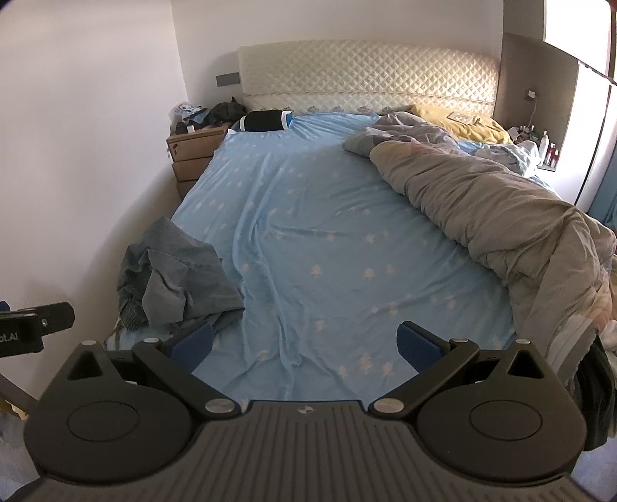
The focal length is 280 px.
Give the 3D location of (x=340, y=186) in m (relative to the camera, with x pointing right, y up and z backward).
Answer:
(0.113, 0.234, -0.963)

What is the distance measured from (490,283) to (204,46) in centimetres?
195.4

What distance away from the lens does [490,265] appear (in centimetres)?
59.3

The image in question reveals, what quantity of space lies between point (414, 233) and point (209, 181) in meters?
0.792

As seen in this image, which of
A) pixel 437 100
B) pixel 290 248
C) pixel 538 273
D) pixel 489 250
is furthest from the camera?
pixel 437 100

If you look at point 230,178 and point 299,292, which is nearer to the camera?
point 299,292

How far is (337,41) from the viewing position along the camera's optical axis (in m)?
1.300

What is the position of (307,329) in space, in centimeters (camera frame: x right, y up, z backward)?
(-0.1, -15.1, -56.9)

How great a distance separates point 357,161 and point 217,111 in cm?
96.5

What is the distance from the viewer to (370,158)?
1006 mm

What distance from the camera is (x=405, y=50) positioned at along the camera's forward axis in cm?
128.3

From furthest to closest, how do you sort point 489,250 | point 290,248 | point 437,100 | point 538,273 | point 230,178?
point 437,100
point 230,178
point 290,248
point 489,250
point 538,273

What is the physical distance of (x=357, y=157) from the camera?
3.667ft

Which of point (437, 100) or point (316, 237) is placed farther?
point (437, 100)

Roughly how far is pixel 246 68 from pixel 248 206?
112.7 centimetres

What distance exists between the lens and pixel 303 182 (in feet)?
3.272

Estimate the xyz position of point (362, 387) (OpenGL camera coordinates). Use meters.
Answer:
(0.098, -0.236, -0.467)

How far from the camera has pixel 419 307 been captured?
1.926 ft

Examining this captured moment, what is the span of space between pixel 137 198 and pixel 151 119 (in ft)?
1.486

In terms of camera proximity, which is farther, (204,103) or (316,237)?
(204,103)

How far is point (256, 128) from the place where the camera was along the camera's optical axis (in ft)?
4.753

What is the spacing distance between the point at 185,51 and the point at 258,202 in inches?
55.48

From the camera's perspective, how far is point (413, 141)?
942 millimetres
